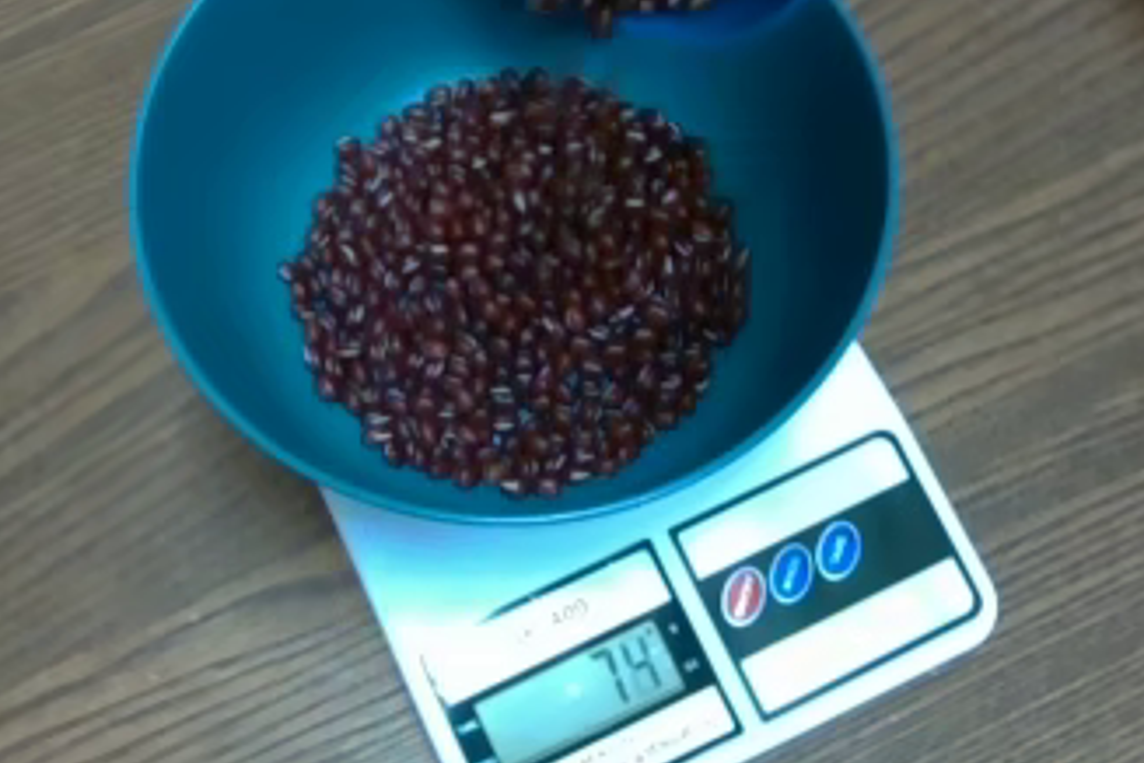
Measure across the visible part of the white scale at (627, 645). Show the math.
Real size ≈ 15.3 cm
Edges: (407, 691), (924, 458)
Size in the image = √((924 - 407)² + (691 - 458)²) = 567 px
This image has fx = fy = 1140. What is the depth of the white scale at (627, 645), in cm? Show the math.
Distance = focal length · real size / size in the image = 1140 · 15.3 / 567 = 30.8 cm
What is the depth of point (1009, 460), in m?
0.328
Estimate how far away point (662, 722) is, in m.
0.294
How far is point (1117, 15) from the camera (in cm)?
37.1
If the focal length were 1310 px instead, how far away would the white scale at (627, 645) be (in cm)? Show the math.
Distance = focal length · real size / size in the image = 1310 · 15.3 / 567 = 35.3 cm
